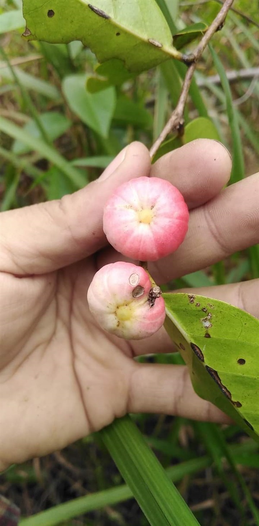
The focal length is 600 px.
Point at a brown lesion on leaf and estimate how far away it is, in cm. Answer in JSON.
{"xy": [222, 386], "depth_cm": 17.6}
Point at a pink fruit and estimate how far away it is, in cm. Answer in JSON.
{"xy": [146, 219], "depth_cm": 16.5}
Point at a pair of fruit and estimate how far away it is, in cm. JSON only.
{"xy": [141, 240], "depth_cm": 16.4}
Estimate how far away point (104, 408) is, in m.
0.24
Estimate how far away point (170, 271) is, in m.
0.23
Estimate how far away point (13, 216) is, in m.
0.21
